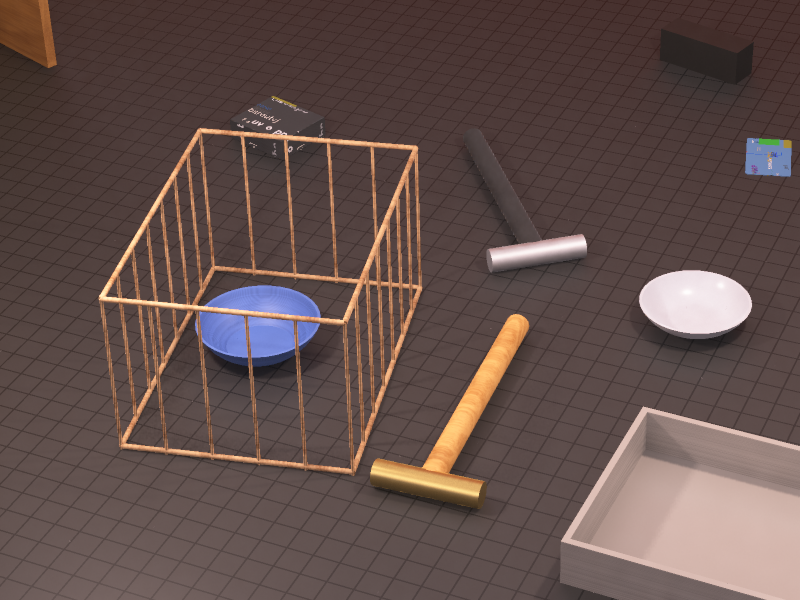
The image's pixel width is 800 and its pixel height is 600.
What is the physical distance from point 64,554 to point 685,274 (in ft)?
2.455

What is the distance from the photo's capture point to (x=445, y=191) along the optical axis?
2.423 meters

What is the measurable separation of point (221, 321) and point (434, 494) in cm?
37.0

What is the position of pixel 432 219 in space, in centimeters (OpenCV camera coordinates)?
(3.8, -9.4, 237.3)

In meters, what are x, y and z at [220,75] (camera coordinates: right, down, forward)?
(-0.237, -0.296, 2.683)

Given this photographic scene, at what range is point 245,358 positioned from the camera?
82.64 inches

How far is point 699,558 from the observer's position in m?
1.870

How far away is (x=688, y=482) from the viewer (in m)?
1.961

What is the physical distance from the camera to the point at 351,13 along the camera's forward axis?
282.1 centimetres

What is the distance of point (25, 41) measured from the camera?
272.2 centimetres

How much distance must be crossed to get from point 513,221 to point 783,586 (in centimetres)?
63.8

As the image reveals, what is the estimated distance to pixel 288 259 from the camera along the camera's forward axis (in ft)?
7.585

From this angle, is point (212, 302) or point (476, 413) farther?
point (212, 302)

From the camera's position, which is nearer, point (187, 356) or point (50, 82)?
point (187, 356)

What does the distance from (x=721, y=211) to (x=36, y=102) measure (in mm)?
902

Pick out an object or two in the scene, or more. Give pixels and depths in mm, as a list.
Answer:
- bowl [695,304]: 2206 mm

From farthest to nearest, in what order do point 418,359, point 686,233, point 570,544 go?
point 686,233
point 418,359
point 570,544

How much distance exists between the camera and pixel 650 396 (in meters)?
2.080
